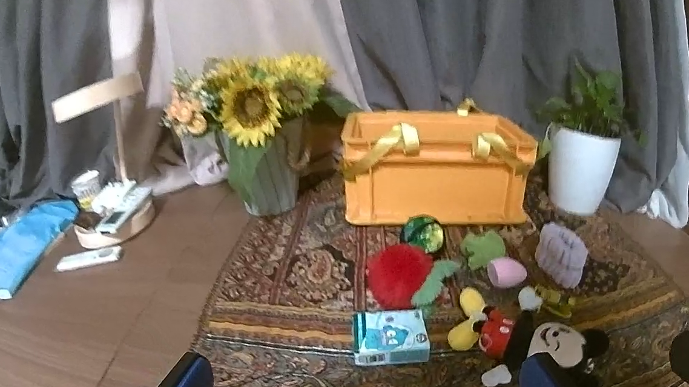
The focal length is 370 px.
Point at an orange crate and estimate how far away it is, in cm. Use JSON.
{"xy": [435, 178], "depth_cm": 54.1}
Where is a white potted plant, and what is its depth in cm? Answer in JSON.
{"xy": [583, 159], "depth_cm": 55.5}
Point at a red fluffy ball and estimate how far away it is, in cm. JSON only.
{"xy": [398, 271], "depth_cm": 39.6}
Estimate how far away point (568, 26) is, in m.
0.533
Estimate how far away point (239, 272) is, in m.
0.490
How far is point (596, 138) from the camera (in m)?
0.521
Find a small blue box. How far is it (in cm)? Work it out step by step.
Pixel: (390, 338)
Edge pixels: (353, 340), (427, 336)
Apparent size = sqrt((427 - 353)^2 + (340 - 336)^2) = 74 px
Actual size ≈ 7.1 cm
Depth = focal length * actual size / apparent size = 370 * 7.1 / 74 = 35.5 cm
